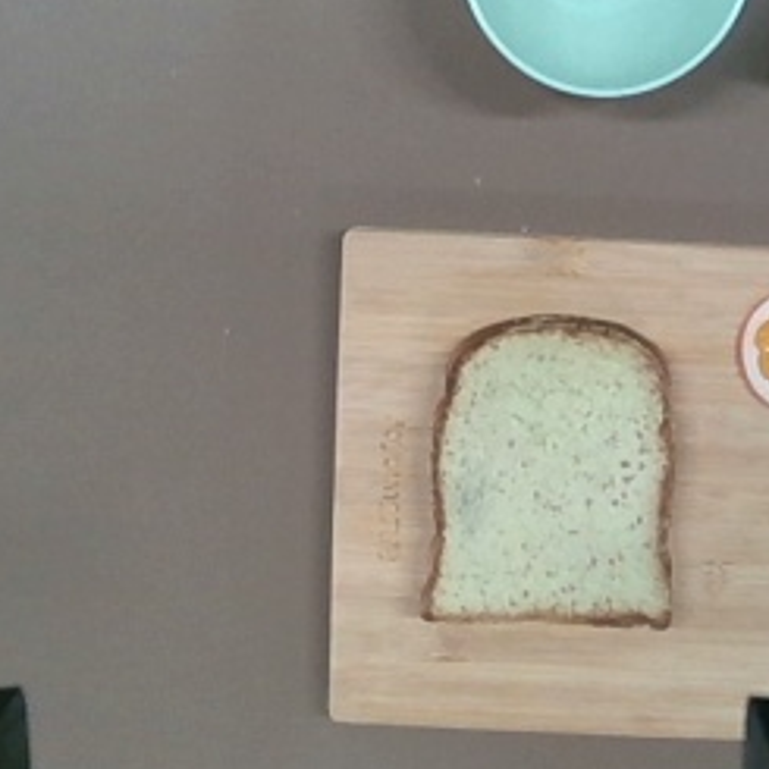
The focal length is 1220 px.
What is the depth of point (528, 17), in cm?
52.3
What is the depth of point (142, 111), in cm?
55.0
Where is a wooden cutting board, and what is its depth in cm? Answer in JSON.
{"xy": [761, 522], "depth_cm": 56.5}
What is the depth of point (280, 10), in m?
0.544
